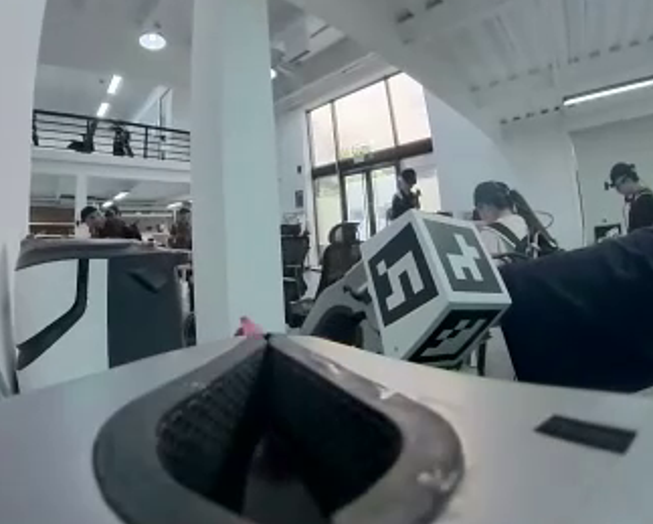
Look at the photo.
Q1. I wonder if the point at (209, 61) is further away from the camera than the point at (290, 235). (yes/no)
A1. no

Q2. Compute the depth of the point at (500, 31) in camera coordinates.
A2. Somewhere near 210.5 centimetres.

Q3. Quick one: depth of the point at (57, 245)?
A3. Its depth is about 89.0 centimetres.

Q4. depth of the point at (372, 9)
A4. Depth: 164.7 centimetres.

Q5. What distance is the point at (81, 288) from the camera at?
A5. Depth: 93.2 centimetres.

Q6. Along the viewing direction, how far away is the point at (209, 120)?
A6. It's about 88.3 centimetres away.

